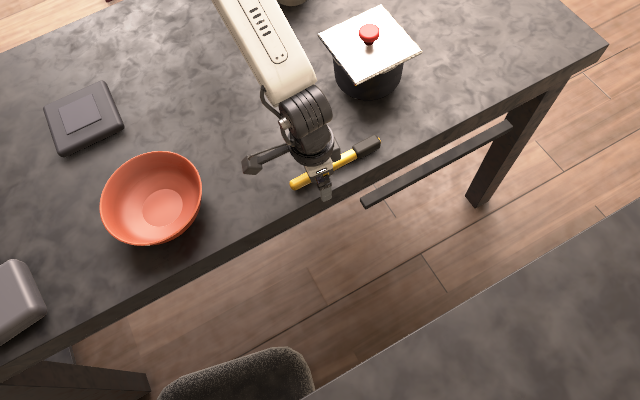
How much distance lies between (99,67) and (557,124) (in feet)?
4.98

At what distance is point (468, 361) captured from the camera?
521 mm

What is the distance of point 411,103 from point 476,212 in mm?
816

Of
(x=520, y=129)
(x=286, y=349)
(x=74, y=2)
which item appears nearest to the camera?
(x=520, y=129)

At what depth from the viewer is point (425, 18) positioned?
2.971 ft

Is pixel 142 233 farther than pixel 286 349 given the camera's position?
No

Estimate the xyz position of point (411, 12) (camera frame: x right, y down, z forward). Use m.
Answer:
(0.190, -0.389, 0.915)

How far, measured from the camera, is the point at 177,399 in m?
1.18

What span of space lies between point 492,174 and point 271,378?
0.85 meters

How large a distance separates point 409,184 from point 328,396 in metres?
0.37

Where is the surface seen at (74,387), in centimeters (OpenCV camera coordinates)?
(-54.9, 41.9, 98.7)

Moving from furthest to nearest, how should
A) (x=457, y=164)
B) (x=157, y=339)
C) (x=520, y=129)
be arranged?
(x=457, y=164) > (x=157, y=339) > (x=520, y=129)

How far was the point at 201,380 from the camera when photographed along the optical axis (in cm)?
120.7

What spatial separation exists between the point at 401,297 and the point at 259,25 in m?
1.07

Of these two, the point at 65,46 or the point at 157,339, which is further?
the point at 157,339

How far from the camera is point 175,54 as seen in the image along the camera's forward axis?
3.011 feet

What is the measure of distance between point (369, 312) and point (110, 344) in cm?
84.2

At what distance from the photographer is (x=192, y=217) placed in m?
0.70

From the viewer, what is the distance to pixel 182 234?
74.8 cm

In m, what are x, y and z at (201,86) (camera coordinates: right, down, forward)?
(-0.236, -0.226, 0.877)

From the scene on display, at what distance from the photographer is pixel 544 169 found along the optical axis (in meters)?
1.56

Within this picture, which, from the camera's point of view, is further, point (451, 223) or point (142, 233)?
point (451, 223)

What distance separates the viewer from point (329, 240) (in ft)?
4.97
